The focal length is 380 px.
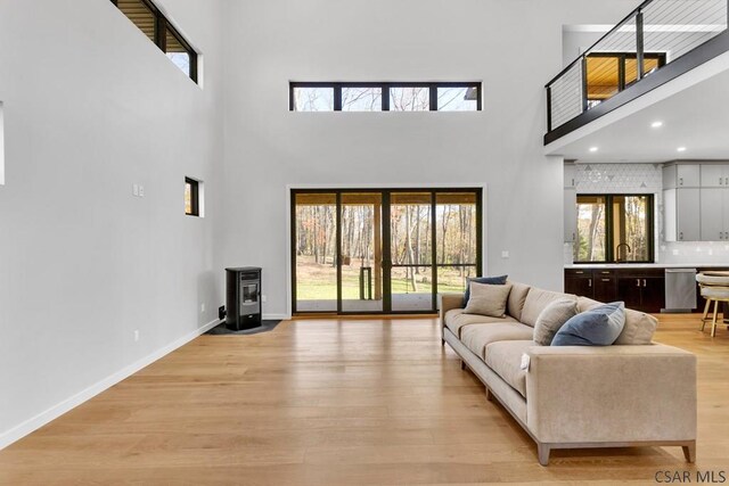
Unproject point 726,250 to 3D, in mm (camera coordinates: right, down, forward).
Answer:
(7022, 155, 7445)

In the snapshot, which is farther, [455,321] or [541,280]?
[541,280]

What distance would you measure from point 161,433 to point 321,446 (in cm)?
118

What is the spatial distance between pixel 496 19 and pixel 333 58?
9.88 feet

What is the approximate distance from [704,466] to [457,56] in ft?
21.7

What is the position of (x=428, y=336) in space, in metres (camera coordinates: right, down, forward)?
(0.92, 1.33, 5.46)

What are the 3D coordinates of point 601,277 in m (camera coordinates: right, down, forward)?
(4.28, 0.62, 6.91)

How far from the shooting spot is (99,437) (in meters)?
2.67

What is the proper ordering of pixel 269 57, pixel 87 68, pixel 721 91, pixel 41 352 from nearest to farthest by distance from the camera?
pixel 41 352 < pixel 87 68 < pixel 721 91 < pixel 269 57

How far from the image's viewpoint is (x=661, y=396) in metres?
2.26

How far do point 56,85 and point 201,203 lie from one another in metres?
3.12

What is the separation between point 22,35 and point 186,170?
8.84 ft

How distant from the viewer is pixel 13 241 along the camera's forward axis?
2605mm

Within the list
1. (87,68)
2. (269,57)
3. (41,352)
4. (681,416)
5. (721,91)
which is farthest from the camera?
(269,57)

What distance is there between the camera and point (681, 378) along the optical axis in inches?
88.4

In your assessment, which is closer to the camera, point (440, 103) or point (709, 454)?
point (709, 454)

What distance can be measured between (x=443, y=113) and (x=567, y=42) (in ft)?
9.43

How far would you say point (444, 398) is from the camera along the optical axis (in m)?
3.26

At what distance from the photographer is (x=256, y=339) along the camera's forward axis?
213 inches

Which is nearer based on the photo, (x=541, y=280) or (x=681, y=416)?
(x=681, y=416)

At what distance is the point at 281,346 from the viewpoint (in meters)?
5.03

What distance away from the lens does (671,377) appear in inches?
88.6

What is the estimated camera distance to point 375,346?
495cm
